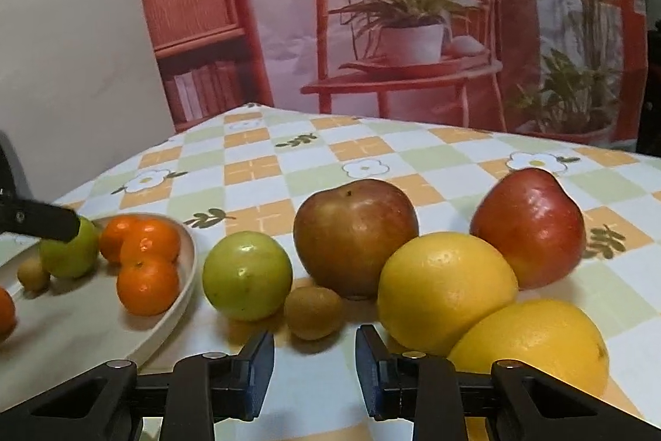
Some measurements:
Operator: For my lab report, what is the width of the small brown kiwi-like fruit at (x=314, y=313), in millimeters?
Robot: Best guess: 30mm.
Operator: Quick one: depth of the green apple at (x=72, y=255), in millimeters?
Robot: 277mm.
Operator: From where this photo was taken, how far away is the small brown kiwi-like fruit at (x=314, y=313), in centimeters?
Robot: I'd say 20.7cm.
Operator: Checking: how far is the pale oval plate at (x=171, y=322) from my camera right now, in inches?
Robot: It's roughly 8.4in from the lens.
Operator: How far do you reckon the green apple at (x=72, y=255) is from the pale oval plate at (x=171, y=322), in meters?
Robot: About 0.122m apart.
